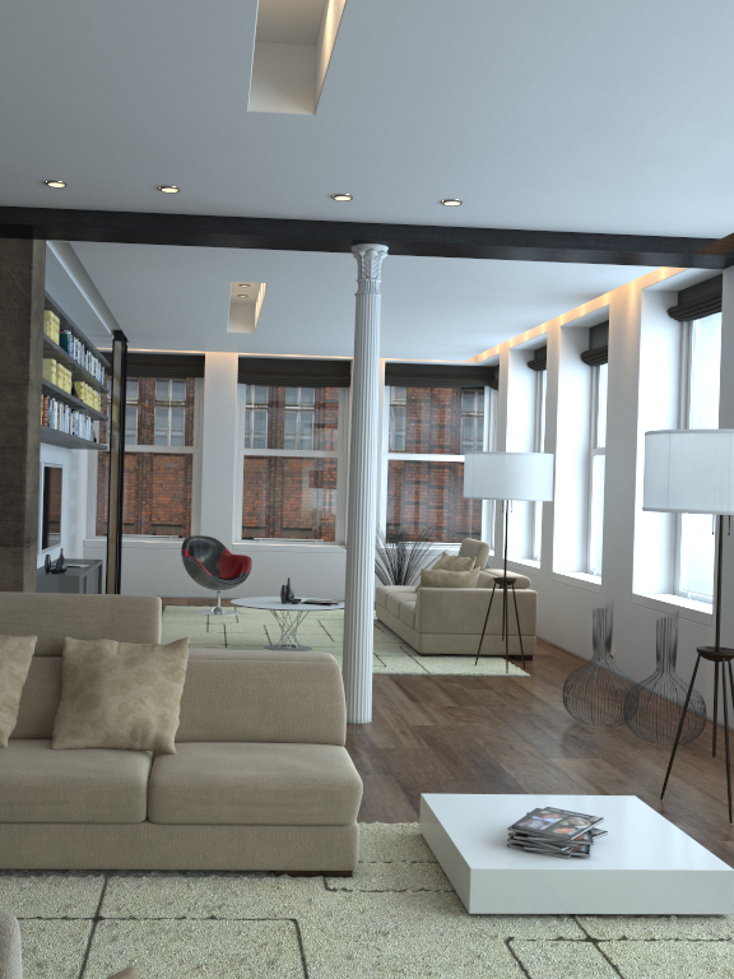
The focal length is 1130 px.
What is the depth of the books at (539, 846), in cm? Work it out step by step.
Edges: (507, 841), (575, 851)
True size ≈ 24.7 cm
Apparent size = √((575 - 507)² + (851 - 841)²) = 69 px
Depth = focal length × true size / apparent size = 1130 × 24.7 / 69 = 404.5 cm
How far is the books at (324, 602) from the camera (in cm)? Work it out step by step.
Edges: (302, 600), (340, 604)
True size ≈ 33.2 cm
Apparent size = √((340 - 302)² + (604 - 600)²) = 38 px
Depth = focal length × true size / apparent size = 1130 × 33.2 / 38 = 987.3 cm
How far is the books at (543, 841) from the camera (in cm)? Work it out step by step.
Edges: (507, 840), (587, 843)
True size ≈ 28.8 cm
Apparent size = √((587 - 507)² + (843 - 840)²) = 80 px
Depth = focal length × true size / apparent size = 1130 × 28.8 / 80 = 406.8 cm
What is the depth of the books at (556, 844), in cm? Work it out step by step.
Edges: (507, 833), (605, 833)
True size ≈ 34.9 cm
Apparent size = 605 - 507 = 98 px
Depth = focal length × true size / apparent size = 1130 × 34.9 / 98 = 402.4 cm
